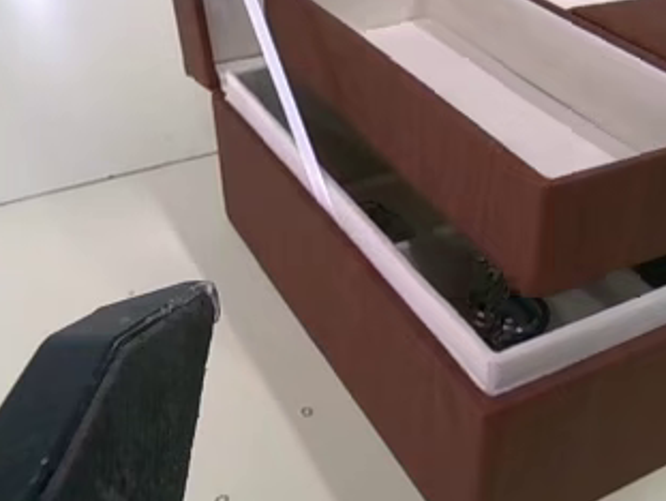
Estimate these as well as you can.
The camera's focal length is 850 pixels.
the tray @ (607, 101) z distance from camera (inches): 9.0
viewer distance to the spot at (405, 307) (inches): 7.5
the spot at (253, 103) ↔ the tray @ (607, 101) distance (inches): 4.2
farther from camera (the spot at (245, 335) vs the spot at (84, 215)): spot at (84, 215)
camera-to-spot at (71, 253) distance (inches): 12.2
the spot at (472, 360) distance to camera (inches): 6.6
